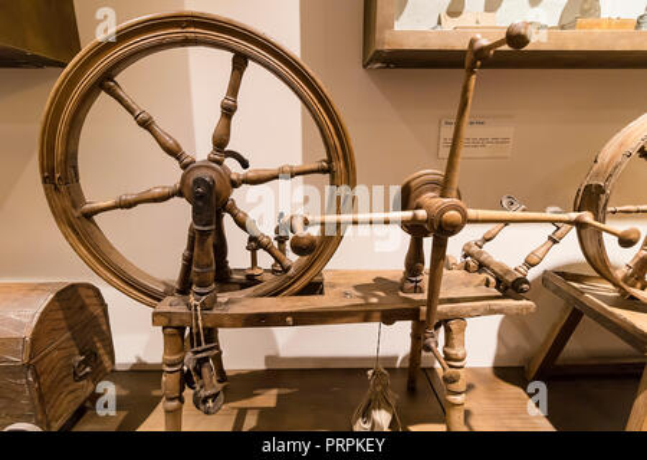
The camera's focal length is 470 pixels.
(1) How far away from the viewer does the museum label card sit? Use cm. Digits only.
Solution: 99.2
(2) What's the 3D distance the wooden bench base seen at 337,311 to the museum label card seen at 479,137? Use cm. Digits only.
Solution: 52.3
(3) Longest side of the wooden bench base seen at 337,311 — how long? Use cm. Digits only.
Solution: 58.0
(4) The length of the museum label card is what? Use cm. Digits only.
Solution: 15.9
